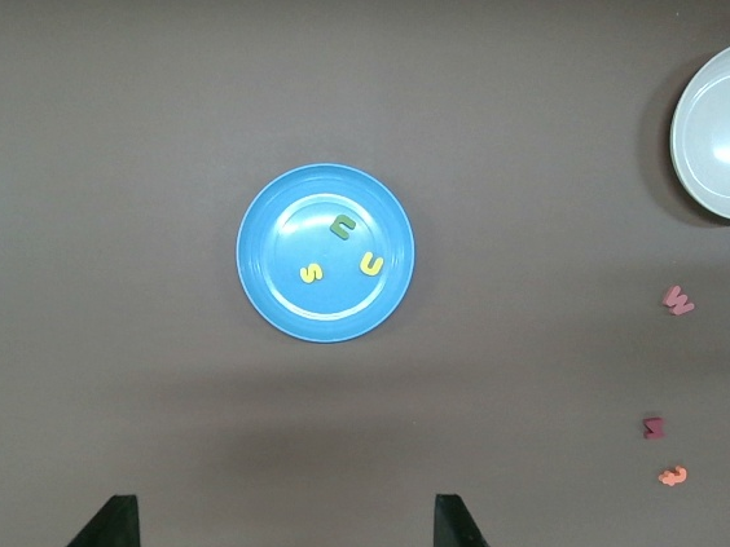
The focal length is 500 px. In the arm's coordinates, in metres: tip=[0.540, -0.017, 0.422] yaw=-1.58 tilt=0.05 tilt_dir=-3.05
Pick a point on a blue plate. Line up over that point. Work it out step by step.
Blue plate: at (325, 238)
Going straight down, the gripper lands at: (309, 319)
Error right in the image ≈ 0.020 m
Error up in the image ≈ 0.092 m
Image right, in the arm's axes = (cos(yaw), sin(yaw)) = (cos(-1.58), sin(-1.58)) = (-0.009, -1.000)
Image up, in the arm's axes = (-sin(yaw), cos(yaw)) = (1.000, -0.009)
Move = error right × image right + error up × image up = 0.020 × (-0.009, -1.000) + 0.092 × (1.000, -0.009) = (0.092, -0.021) m
Goal = tip + move = (0.540, -0.017) + (0.092, -0.021) = (0.632, -0.038) m
Length of the move = √(0.092² + (-0.021)²) = 0.094 m
Lined up to begin with (within 0.02 m)? 0.094 ≥ 0.02, so no
